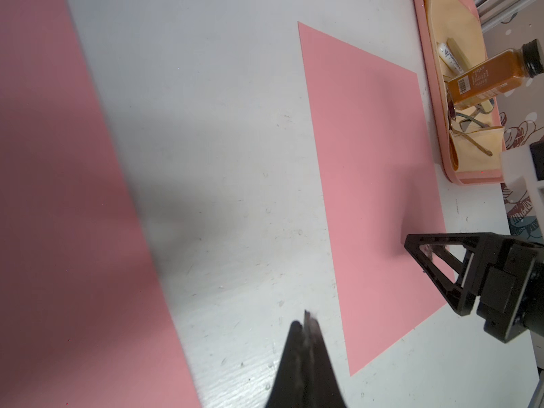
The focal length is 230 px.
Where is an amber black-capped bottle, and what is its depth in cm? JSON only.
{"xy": [489, 78], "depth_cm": 32.6}
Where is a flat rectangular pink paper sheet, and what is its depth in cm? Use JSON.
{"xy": [366, 177], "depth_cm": 23.6}
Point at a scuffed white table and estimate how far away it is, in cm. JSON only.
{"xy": [224, 141], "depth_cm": 15.7}
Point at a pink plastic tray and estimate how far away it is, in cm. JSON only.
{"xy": [472, 178], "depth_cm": 35.9}
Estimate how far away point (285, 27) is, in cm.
20.2
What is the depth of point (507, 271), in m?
0.165
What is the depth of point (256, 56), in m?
0.182
